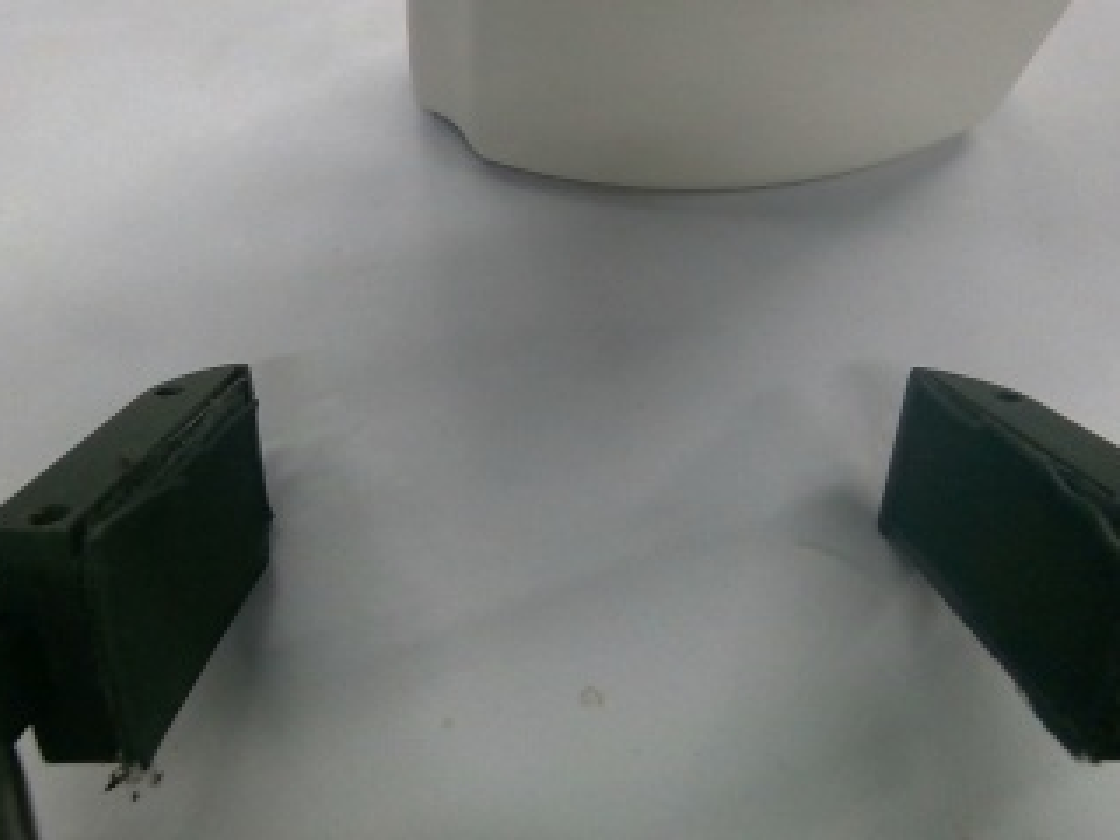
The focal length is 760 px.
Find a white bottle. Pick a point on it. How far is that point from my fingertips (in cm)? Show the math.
Where the fingertips would meet: at (596, 434), depth ≈ 11.2 cm
White bottle: at (684, 96), depth ≈ 10.9 cm
Forward = object depth − fingertip depth = 10.9 − 11.2 = -0.3 cm
Right of the fingertips ≈ 1.2 cm
Down from the fingertips ≈ -4.8 cm
Straight-line distance = √(forward² + right² + down²) = √((-0.3)² + 1.2² + (-4.8)²) = 5.0 cm
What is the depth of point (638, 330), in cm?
11.5
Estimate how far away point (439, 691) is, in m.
0.094
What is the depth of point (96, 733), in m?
0.065
